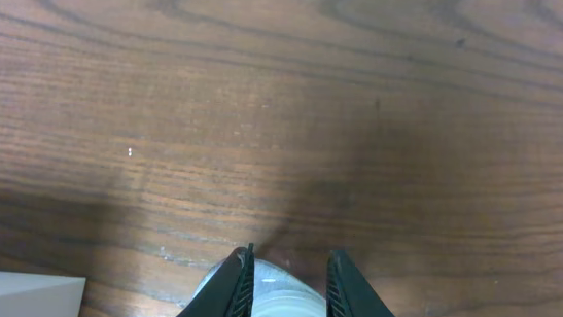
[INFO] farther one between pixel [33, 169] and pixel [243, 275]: Pixel [33, 169]
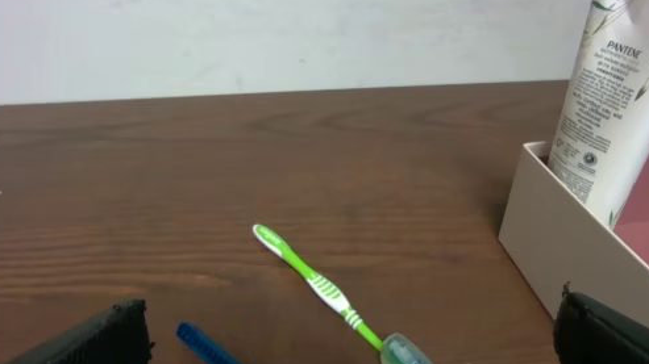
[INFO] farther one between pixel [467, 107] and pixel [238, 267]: Pixel [467, 107]
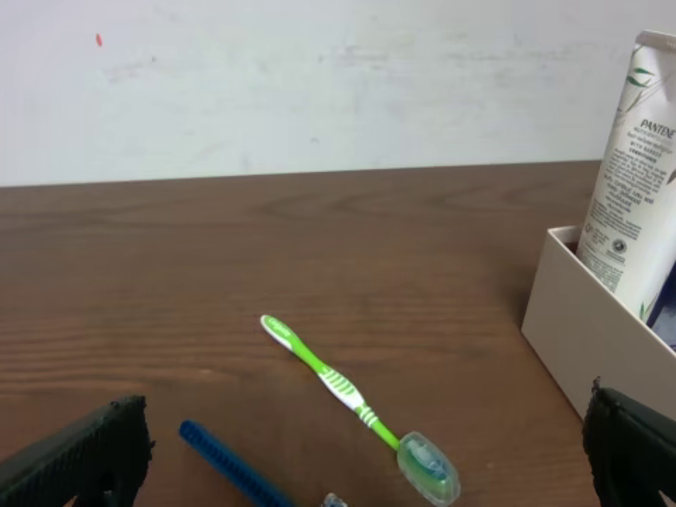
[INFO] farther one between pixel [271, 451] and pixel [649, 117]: Pixel [271, 451]
